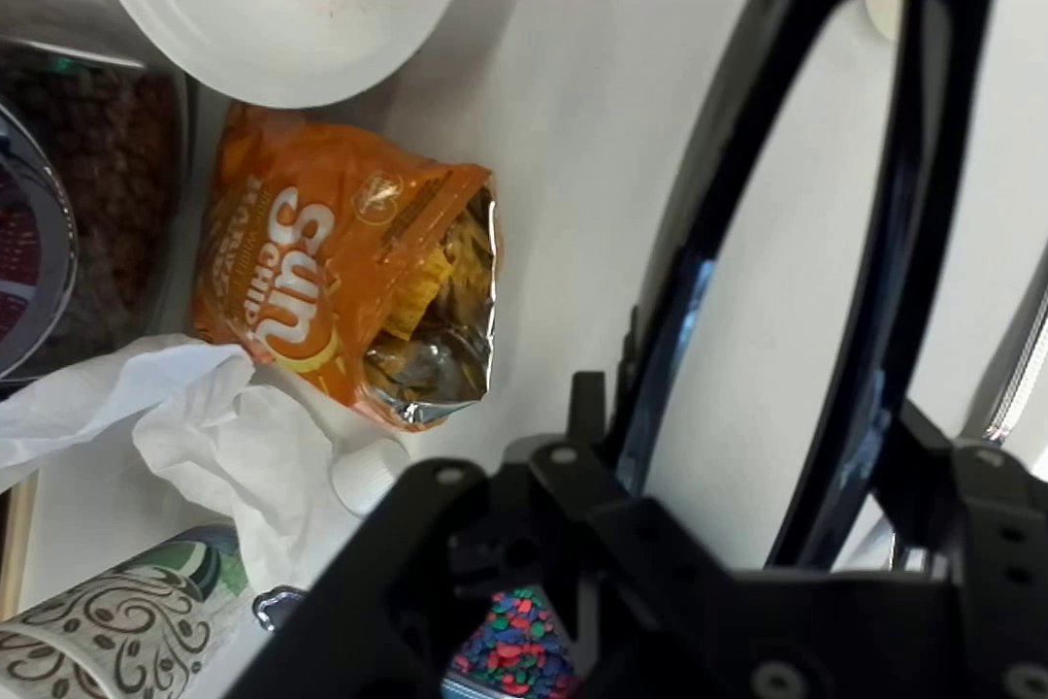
Input: I need the width of the orange chip bag at (x=342, y=263).
Output: 12.3 centimetres
Input: Quick check: how far is the patterned cup at (x=108, y=620) from the orange chip bag at (x=342, y=263)?
Output: 19.9 centimetres
